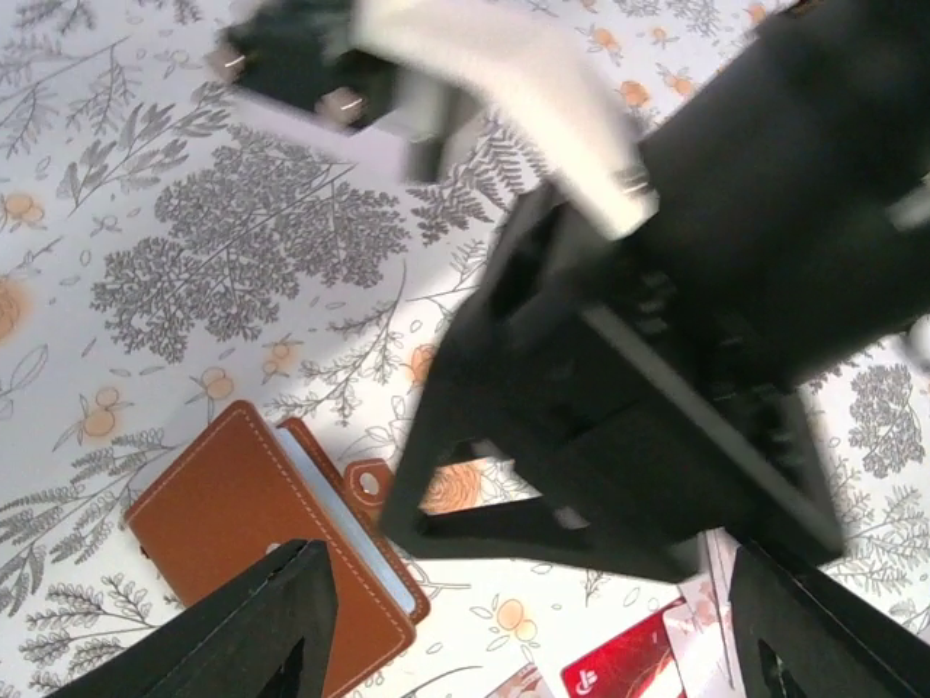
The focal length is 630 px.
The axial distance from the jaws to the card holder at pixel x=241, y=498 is 4.3 inches.
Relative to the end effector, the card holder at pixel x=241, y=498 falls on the left.
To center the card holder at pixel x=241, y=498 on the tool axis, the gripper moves 4.2 inches to the left and 2.9 inches down.
